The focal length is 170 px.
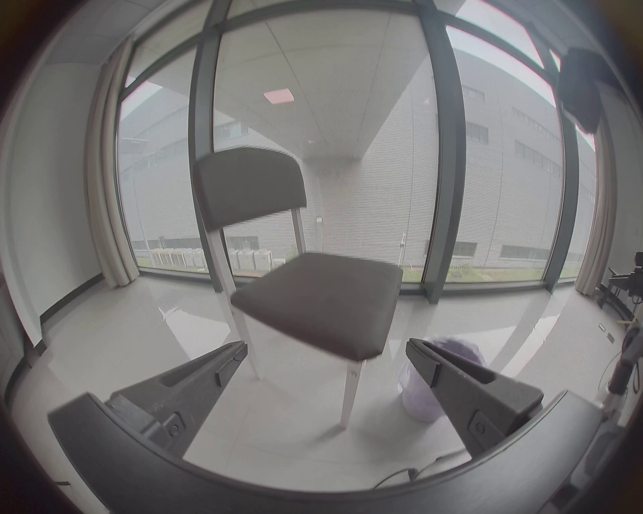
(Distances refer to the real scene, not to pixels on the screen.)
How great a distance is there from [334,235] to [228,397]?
970 millimetres

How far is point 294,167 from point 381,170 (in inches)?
21.04

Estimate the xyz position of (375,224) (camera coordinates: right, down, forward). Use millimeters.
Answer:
(306, -194, 991)

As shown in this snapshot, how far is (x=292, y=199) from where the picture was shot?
0.572 meters

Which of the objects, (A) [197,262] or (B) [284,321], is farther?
(A) [197,262]

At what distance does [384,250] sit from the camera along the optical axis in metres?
1.052

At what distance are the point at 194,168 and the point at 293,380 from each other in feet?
2.460

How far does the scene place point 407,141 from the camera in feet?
2.531

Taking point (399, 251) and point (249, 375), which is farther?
point (399, 251)

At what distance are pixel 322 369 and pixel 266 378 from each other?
0.227m

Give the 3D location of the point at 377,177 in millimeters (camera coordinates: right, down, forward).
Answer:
(296, -441, 878)

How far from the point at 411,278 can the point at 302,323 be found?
3.369 feet

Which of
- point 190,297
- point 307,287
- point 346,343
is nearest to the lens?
point 346,343

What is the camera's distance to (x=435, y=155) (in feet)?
2.545

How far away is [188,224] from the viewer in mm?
1128

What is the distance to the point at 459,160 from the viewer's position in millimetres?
649

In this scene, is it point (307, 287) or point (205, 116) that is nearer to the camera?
point (307, 287)

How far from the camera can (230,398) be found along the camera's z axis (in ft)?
1.581

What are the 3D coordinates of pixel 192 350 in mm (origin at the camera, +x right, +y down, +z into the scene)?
(-637, 454, 647)

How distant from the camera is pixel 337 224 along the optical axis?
1.024 metres

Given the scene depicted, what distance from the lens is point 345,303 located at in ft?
1.148

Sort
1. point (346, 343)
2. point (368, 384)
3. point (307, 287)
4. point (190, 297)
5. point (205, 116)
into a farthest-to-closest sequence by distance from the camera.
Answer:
point (190, 297)
point (205, 116)
point (368, 384)
point (307, 287)
point (346, 343)

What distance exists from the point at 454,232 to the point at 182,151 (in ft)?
6.043
